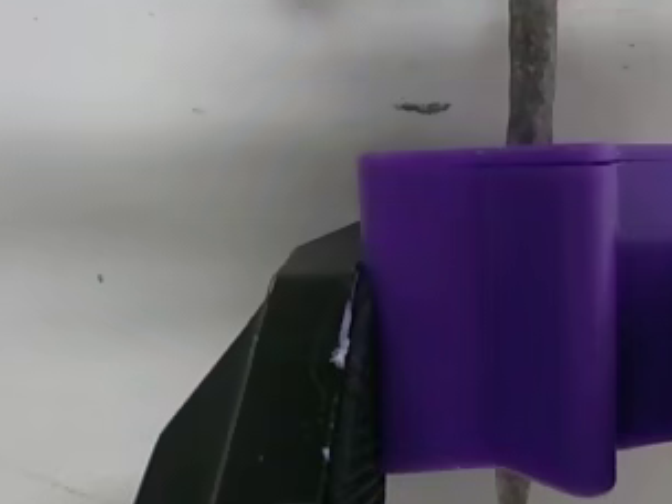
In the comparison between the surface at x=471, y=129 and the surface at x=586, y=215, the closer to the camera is the surface at x=586, y=215.
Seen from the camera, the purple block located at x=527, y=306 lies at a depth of 2.9 in.
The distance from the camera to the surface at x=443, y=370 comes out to 3.1 in.
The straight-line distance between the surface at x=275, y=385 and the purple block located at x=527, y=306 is 0.9 in.
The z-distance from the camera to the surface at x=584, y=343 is 2.8 in.
